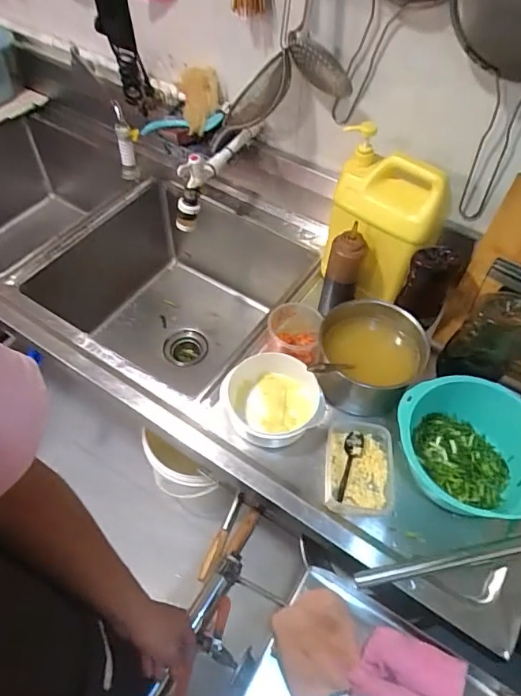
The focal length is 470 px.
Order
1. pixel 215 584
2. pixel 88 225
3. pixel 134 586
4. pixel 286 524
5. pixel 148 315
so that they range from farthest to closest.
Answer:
pixel 148 315 > pixel 88 225 > pixel 286 524 > pixel 215 584 > pixel 134 586

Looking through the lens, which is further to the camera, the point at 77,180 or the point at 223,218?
the point at 77,180

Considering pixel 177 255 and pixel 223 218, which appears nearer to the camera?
pixel 223 218

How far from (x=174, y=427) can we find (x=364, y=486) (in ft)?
1.065

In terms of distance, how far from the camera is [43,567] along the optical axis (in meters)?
0.452

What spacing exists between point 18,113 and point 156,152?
44.5cm

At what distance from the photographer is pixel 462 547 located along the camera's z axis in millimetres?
678

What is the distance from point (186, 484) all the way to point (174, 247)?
67.8 cm

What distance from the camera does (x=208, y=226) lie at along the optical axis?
4.070ft

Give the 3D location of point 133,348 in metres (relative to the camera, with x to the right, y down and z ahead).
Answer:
(-0.329, -0.001, 1.227)

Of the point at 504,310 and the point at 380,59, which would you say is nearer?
the point at 504,310

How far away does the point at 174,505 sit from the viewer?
4.834ft

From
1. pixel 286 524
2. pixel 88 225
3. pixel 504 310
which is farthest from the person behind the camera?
pixel 88 225

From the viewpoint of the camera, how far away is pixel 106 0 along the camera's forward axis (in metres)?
1.071

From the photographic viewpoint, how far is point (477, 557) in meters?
0.647

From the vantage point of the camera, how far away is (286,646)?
2.132 feet

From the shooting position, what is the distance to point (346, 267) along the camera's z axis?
829 mm

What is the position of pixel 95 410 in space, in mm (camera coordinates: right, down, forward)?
(-556, 210, 1601)

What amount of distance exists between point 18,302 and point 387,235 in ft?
2.391

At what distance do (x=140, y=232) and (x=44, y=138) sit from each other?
0.381m

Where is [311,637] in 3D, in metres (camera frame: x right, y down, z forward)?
(0.070, 0.395, 0.649)

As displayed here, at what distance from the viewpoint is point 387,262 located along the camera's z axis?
0.878m

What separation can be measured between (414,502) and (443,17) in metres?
0.732
